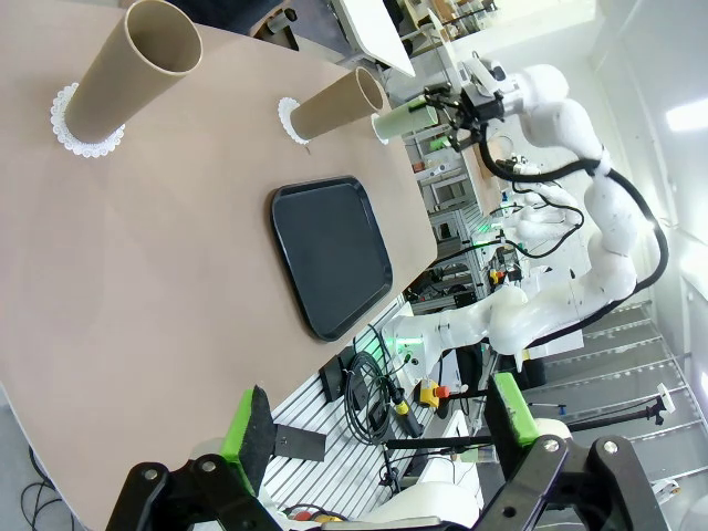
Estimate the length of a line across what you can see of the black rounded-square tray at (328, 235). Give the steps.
Physical size: about 26.4 cm
Edge pixels: (310, 183), (357, 318)
Apparent size = sqrt((357 - 310)^2 + (318 - 183)^2) = 143 px
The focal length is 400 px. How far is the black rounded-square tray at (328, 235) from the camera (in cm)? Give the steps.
Depth = focal length * physical size / apparent size = 400 * 26.4 / 143 = 73.8 cm
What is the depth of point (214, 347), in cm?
46.0
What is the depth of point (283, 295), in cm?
59.0
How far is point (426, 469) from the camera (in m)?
1.050
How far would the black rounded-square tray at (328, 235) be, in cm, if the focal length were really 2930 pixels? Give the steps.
Depth = focal length * physical size / apparent size = 2930 * 26.4 / 143 = 540.9 cm
